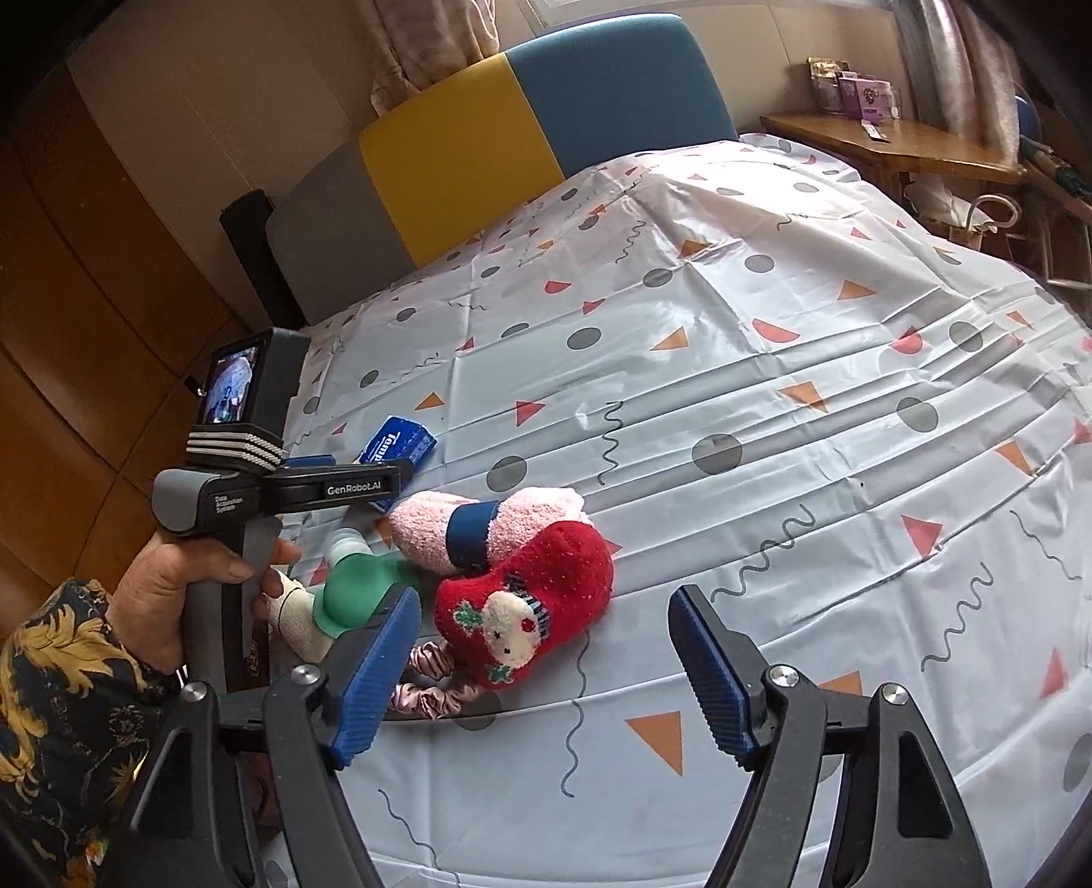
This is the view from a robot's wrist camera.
Where in the image do you see any pack, and how far from the camera (in millimetres)?
column 398, row 442, 318 mm
Locate the pink scrunchie and estimate the distance from the camera (millimetres).
column 430, row 697, 190 mm
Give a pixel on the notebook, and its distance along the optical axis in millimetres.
I can't tell, because I don't see any notebook.
Find a bottle. Give the pixel, then the depth in millimetres.
column 355, row 591, 234 mm
